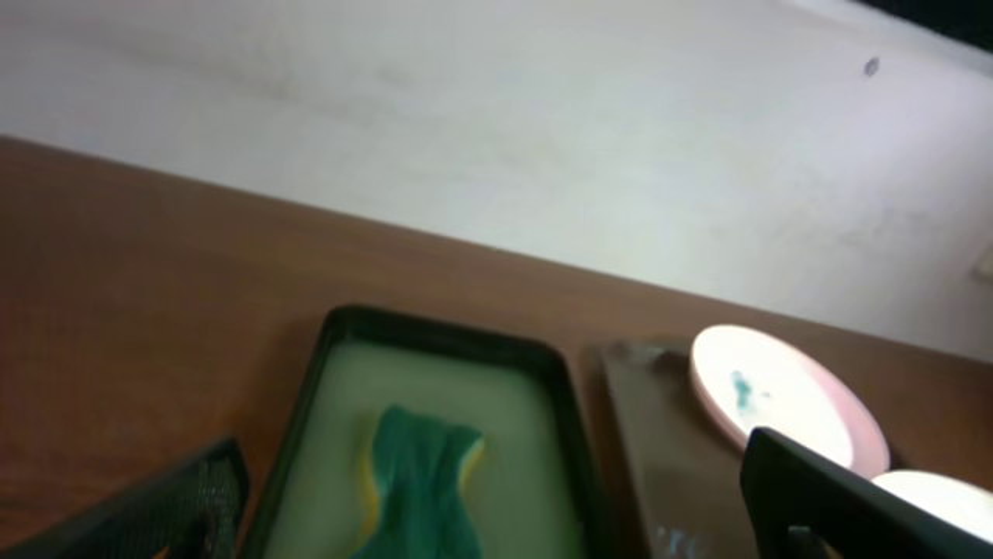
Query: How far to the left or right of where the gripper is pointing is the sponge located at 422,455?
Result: 46 mm to the left.
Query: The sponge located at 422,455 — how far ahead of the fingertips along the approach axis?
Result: Approximately 159 mm.
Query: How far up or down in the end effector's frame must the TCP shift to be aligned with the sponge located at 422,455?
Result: 160 mm down.
